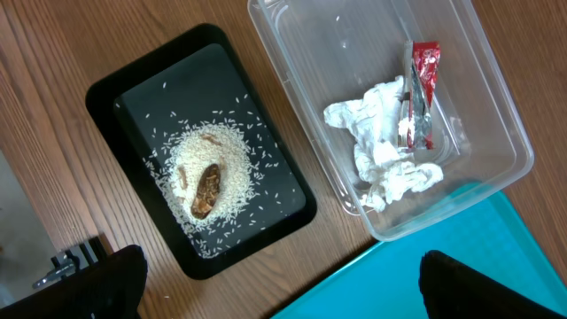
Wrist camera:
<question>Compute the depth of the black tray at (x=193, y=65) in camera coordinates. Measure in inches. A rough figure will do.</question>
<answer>Approximately 14 inches.</answer>
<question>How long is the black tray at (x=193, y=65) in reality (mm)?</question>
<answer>I make the black tray at (x=193, y=65) about 282 millimetres.</answer>
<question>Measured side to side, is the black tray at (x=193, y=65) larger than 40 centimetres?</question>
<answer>no</answer>
